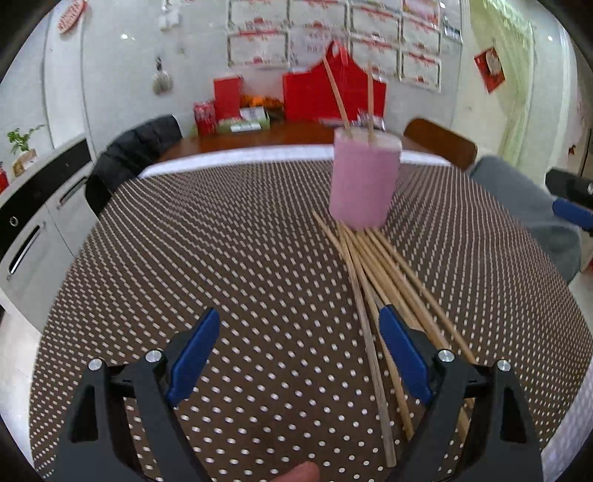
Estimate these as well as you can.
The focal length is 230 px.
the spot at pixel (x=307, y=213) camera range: 30.2 centimetres
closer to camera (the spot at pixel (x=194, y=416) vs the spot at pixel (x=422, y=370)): The spot at pixel (x=422, y=370)
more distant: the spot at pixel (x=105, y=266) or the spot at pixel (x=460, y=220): The spot at pixel (x=460, y=220)
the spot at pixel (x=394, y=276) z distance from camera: 21.9 centimetres
